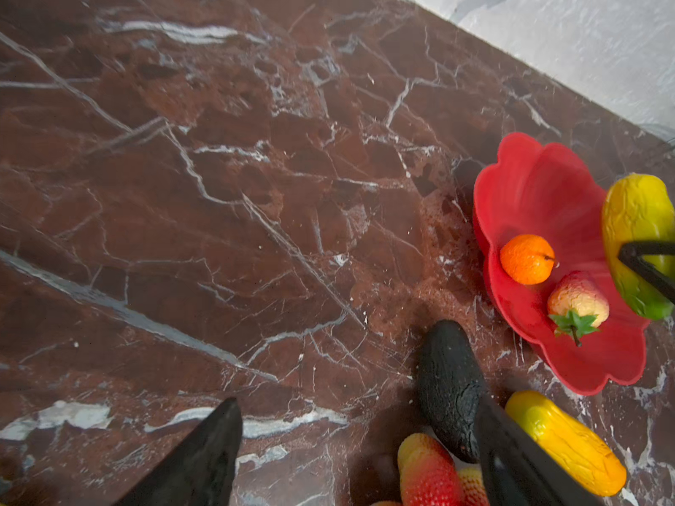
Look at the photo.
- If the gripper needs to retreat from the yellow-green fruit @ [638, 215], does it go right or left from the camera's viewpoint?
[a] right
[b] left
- [b] left
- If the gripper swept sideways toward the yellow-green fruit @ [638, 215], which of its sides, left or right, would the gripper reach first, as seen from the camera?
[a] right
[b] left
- [b] left
